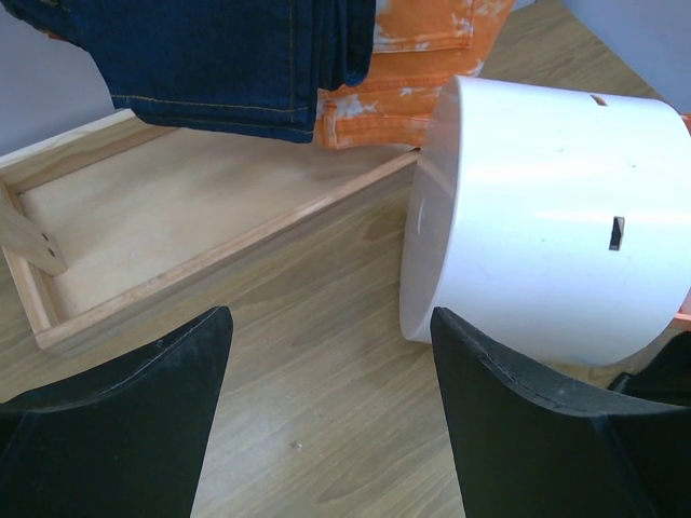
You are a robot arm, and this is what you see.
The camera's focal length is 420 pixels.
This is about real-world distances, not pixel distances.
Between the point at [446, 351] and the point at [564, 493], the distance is 6.7 cm.
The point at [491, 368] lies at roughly 9.1 cm from the camera.
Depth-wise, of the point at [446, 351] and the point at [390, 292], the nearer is the point at [446, 351].
